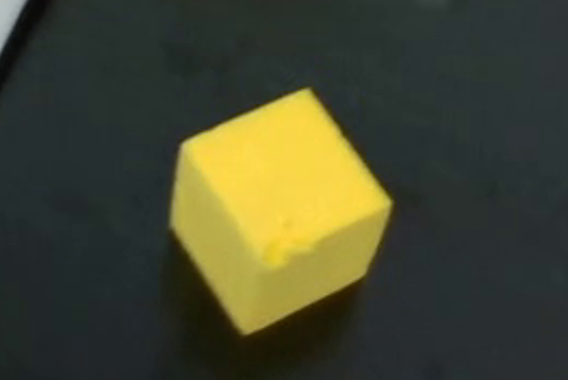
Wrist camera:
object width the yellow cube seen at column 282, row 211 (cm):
4.7
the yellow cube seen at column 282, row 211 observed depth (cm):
28.6
